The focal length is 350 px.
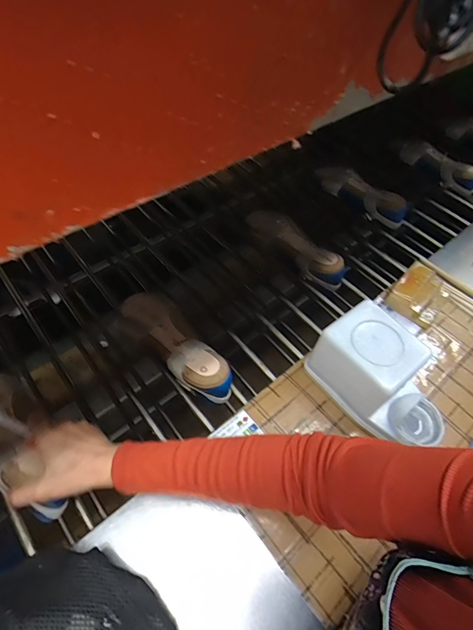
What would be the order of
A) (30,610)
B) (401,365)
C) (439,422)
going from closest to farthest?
(30,610) < (401,365) < (439,422)

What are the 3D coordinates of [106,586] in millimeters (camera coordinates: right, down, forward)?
(-120, 252, 322)

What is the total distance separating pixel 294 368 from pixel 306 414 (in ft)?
0.233

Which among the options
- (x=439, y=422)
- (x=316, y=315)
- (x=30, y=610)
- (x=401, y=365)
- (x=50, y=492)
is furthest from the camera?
(x=316, y=315)

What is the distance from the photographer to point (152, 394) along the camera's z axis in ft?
2.696

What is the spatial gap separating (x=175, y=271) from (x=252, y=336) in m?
0.312

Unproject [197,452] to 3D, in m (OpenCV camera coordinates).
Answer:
(-0.041, 0.144, 0.365)

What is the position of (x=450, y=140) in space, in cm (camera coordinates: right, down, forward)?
(72.2, -58.9, 117.2)

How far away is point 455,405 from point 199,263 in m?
0.714

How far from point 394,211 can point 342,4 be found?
0.694 m

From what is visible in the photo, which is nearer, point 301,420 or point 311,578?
point 311,578

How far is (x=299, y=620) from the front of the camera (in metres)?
0.361

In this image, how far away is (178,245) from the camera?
100.6 cm

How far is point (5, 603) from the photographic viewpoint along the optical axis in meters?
0.299

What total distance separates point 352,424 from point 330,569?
6.65 inches

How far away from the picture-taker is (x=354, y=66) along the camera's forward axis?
194mm

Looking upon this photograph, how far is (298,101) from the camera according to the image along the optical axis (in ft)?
0.617

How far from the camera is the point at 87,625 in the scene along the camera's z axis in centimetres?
29.3

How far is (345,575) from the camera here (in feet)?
1.248

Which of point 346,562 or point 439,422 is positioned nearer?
point 346,562

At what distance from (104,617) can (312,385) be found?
342 mm

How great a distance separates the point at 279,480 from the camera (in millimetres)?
341

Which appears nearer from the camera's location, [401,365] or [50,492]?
[50,492]
